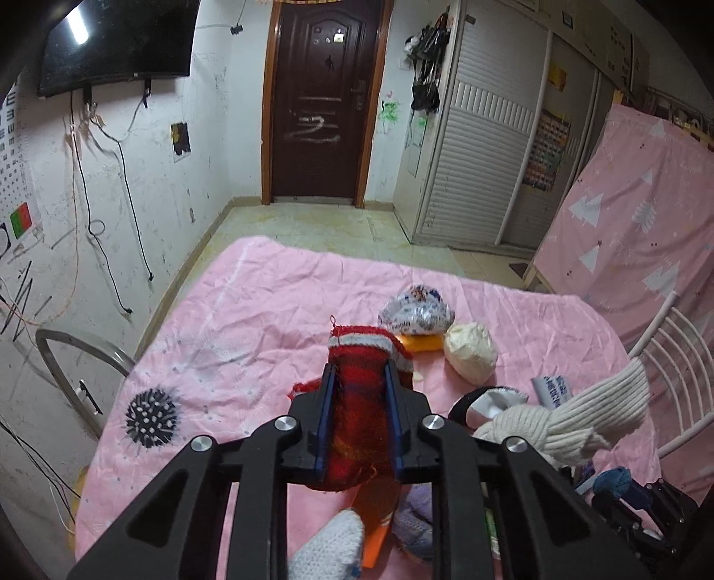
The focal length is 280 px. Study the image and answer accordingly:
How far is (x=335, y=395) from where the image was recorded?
0.340ft

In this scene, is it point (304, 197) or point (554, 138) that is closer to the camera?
point (554, 138)

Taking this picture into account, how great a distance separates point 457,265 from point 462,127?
37.60 inches

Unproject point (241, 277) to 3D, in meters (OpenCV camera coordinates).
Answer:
(-0.128, -0.029, 0.280)

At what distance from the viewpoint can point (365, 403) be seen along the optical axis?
107mm

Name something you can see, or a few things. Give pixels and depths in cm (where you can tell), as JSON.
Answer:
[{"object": "red striped knitted sock", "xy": [357, 415], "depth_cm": 10.5}, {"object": "black spiky ball", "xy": [151, 415], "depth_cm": 15.0}, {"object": "cream ball", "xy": [471, 353], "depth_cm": 20.0}, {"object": "white rail", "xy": [682, 357]}, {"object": "orange tube", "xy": [421, 344], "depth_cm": 23.4}, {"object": "pink bed", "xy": [250, 312], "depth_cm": 24.3}]

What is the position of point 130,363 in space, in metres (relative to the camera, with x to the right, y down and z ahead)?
(-0.243, 0.064, 0.213)

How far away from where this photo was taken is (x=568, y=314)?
310 millimetres

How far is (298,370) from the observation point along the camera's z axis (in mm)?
210

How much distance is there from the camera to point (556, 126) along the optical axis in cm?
133.9

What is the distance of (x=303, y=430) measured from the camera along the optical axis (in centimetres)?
7.4

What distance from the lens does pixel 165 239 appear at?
43.98 inches

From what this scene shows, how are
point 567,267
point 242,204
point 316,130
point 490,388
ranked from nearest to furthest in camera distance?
point 490,388 < point 567,267 < point 316,130 < point 242,204

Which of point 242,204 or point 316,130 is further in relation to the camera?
point 242,204

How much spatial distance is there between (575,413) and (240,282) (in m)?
0.31

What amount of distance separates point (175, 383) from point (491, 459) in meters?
0.22

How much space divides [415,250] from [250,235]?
119.0cm

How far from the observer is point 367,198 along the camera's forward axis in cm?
232.2
